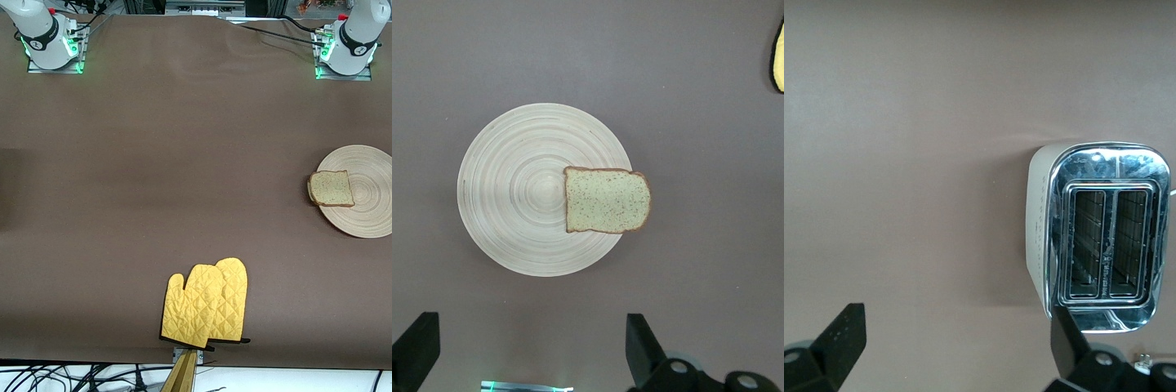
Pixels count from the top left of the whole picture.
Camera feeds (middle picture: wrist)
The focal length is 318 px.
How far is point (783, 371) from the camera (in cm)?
66.6
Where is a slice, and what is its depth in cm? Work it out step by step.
Pixel: (607, 202)
Endpoints: (565, 199), (650, 202)
Apparent size = √((650 - 565)² + (202 - 199)²) = 85 px
Physical size ≈ 14.0 cm
Depth = focal length × physical size / apparent size = 318 × 14.0 / 85 = 52.4 cm
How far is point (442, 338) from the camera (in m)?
0.64
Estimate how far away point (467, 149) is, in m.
0.51
